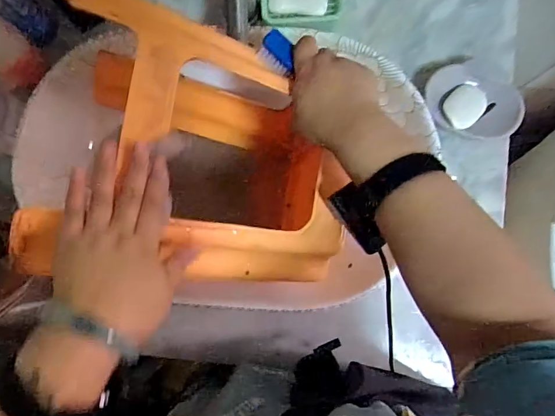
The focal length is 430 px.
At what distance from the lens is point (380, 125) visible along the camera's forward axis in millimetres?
391

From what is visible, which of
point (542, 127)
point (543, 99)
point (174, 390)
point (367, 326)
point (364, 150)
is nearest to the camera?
point (364, 150)

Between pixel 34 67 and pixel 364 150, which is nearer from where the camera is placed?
pixel 364 150

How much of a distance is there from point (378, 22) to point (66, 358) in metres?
0.626

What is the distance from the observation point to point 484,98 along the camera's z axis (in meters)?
0.634

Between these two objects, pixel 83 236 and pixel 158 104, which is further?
pixel 158 104

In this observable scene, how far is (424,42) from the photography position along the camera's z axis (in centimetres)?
68.1

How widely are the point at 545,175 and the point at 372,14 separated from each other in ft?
2.183

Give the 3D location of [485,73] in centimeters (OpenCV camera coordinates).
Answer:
(29.4, -18.9, 63.9)

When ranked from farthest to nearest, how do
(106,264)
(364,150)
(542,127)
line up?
(542,127) → (364,150) → (106,264)

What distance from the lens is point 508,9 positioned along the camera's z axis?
2.246ft

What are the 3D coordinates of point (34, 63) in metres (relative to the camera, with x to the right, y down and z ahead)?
(-0.354, -0.209, 0.625)

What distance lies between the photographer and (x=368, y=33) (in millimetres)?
671

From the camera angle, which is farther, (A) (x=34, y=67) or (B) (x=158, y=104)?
(A) (x=34, y=67)

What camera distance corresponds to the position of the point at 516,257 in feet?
3.728

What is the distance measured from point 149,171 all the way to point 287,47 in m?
0.201

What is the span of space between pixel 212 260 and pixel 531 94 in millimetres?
891

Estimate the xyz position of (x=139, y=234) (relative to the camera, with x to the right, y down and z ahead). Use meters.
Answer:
(-0.113, 0.022, 0.349)

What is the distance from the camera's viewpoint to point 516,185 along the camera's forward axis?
1.171 metres

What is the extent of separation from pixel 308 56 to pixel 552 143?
884 mm

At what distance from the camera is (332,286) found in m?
0.651

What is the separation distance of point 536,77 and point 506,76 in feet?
1.332

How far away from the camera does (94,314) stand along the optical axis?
0.289 meters
